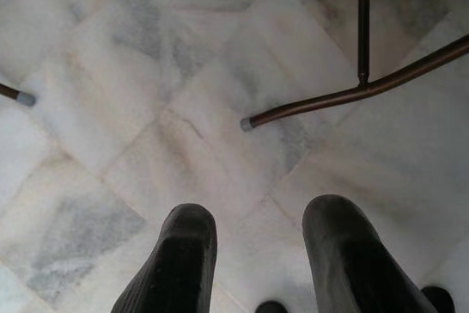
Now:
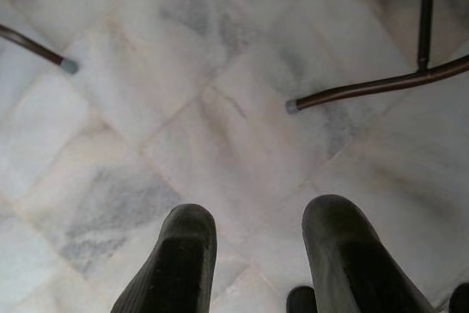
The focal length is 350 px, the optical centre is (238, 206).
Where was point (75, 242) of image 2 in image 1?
[42, 273]
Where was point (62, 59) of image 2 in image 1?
[18, 93]
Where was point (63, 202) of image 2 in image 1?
[28, 234]
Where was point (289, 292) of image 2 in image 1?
[256, 308]
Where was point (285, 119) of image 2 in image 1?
[242, 137]
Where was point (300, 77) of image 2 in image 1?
[254, 95]
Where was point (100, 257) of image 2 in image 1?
[68, 286]
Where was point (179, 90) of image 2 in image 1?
[137, 115]
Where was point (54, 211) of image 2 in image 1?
[20, 243]
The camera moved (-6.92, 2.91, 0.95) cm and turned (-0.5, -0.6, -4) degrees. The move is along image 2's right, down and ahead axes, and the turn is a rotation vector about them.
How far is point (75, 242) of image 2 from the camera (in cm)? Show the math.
In image 1: (42, 273)
Lens distortion: small
Without the rotation = (42, 273) rotated by (0.5, 0.6, 4) degrees = (43, 256)
Parallax in x = 43 - 75 = -32 px
Pixels from centre = 43 - 238 = -195 px
Depth = (focal length * move right - pixels from centre * move ahead) / parallax = (350 * (-6.92) - (-195) * 0.95) / (-32) = (-2422 - (-185.25)) / (-32) = -2236.75 / (-32) = 69.9 cm
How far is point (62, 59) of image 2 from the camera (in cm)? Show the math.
In image 1: (18, 93)
Lens distortion: small
Without the rotation = (18, 93) rotated by (0.5, 0.6, 4) degrees = (31, 75)
Parallax in x = 31 - 62 = -31 px
Pixels from centre = 31 - 238 = -207 px
Depth = (focal length * move right - pixels from centre * move ahead) / parallax = (350 * (-6.92) - (-207) * 0.95) / (-31) = (-2422 - (-196.65)) / (-31) = -2225.35 / (-31) = 71.8 cm
